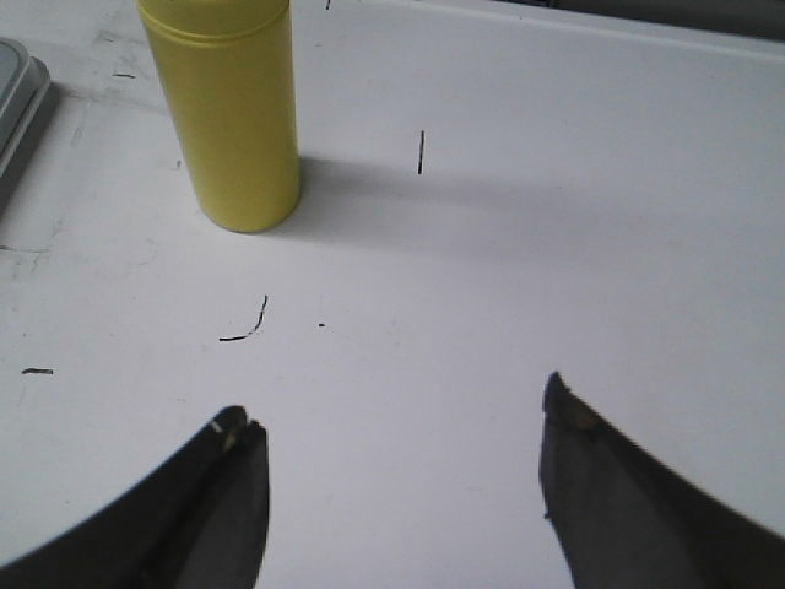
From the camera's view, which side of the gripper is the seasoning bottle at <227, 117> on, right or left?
left
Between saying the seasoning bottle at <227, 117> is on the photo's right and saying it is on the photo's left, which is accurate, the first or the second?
the second
